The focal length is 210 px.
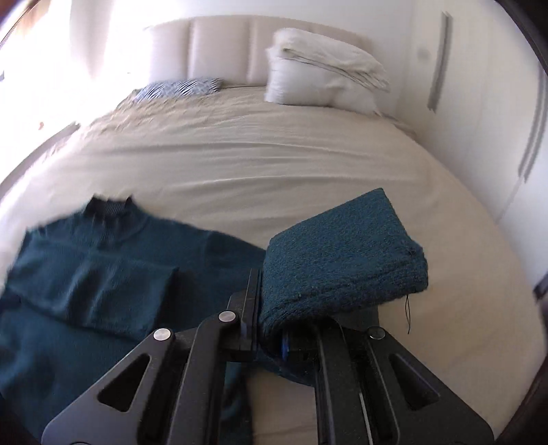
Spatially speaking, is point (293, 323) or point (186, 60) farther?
point (186, 60)

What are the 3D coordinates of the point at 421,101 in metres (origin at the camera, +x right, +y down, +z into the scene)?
(1.290, -0.996, 1.247)

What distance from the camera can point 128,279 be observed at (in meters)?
0.21

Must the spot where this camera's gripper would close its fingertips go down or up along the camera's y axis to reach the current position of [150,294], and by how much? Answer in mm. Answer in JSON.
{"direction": "down", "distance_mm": 50}

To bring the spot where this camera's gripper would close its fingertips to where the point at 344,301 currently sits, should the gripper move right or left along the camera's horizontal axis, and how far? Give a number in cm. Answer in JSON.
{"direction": "right", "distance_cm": 2.3}

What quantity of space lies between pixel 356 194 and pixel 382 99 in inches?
79.65

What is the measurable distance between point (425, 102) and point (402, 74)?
1.351ft

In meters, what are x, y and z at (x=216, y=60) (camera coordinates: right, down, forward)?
(-0.453, -1.361, 1.415)

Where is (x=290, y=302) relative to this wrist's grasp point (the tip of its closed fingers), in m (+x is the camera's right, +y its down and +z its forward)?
(0.006, -0.007, -0.060)

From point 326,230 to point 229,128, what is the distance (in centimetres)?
62.6

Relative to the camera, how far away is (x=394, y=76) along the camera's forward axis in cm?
144.5

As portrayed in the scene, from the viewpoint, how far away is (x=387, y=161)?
0.56m

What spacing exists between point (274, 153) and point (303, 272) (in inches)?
18.47

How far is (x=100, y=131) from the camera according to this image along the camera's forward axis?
0.65 meters

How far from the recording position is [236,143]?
543mm

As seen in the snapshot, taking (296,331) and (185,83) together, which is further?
(185,83)

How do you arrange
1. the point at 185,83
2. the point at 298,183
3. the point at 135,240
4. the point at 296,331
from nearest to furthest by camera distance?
the point at 296,331 → the point at 135,240 → the point at 298,183 → the point at 185,83

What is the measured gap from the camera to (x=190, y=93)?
1.20 m

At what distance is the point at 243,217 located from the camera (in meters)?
0.34

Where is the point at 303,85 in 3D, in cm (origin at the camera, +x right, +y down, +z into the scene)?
(16.6, -65.6, 89.1)

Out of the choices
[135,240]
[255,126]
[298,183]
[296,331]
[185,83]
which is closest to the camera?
[296,331]

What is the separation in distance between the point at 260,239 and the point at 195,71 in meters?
1.86

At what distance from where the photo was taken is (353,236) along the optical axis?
8.7 centimetres

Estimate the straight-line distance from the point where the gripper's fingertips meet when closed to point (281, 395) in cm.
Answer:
14.1

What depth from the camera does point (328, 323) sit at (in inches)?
2.78

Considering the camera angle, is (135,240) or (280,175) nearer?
(135,240)

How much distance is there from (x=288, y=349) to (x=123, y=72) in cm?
258.3
